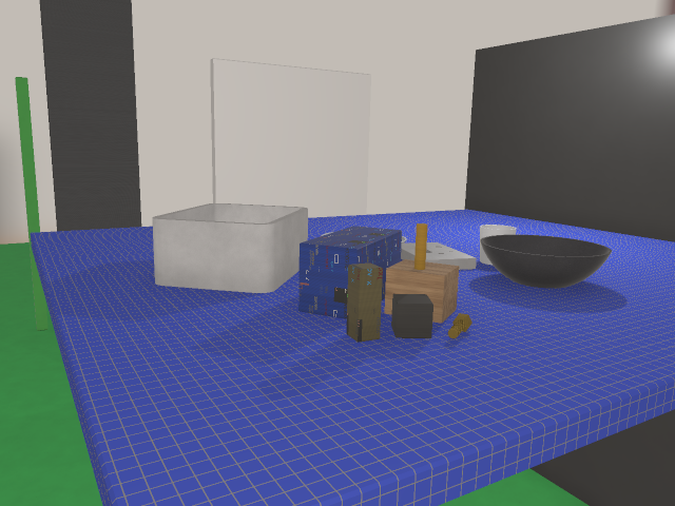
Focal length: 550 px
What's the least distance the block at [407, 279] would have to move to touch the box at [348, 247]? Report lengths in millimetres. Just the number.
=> 19
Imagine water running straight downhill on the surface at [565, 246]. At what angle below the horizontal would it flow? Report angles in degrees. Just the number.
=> 64
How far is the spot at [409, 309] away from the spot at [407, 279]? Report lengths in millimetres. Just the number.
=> 66
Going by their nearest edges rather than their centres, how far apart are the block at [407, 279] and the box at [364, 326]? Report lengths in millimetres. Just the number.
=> 63
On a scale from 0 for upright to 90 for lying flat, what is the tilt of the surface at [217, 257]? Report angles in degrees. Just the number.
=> 0
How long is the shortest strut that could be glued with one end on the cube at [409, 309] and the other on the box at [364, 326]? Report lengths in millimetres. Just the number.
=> 16
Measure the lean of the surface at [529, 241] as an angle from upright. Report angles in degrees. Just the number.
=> 26
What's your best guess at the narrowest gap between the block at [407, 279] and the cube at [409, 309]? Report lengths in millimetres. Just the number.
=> 20
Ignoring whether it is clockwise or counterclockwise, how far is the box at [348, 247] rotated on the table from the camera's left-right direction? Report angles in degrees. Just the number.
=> 66
